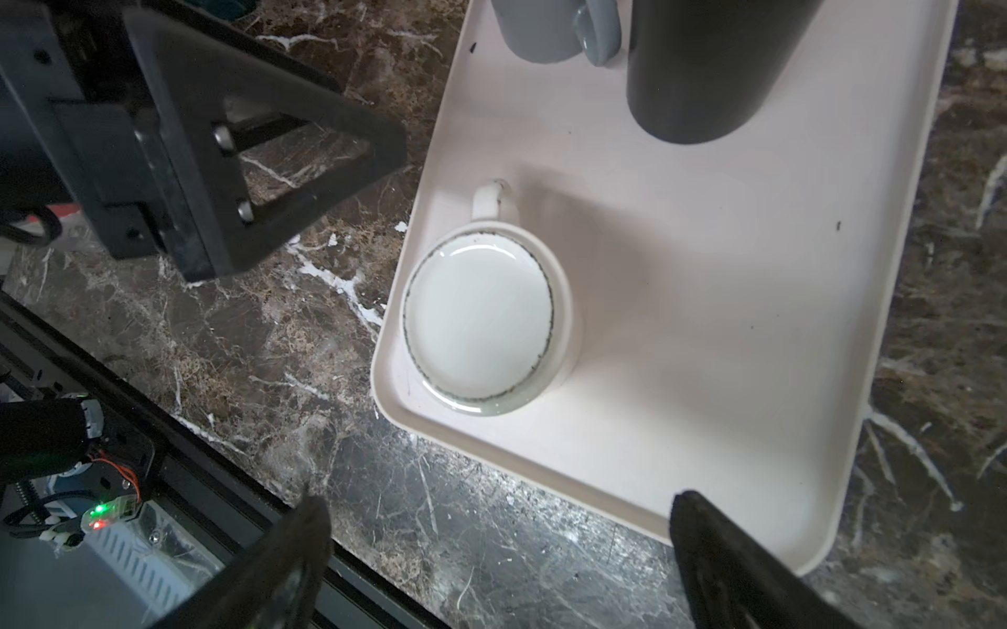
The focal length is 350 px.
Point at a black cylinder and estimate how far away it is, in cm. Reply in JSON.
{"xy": [711, 51], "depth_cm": 14.8}
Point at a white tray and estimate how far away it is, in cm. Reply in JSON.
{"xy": [729, 247], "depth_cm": 20.0}
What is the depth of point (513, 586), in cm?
21.8
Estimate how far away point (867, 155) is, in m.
0.186
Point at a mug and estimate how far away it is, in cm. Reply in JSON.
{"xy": [491, 322], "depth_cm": 14.6}
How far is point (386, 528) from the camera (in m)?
0.245
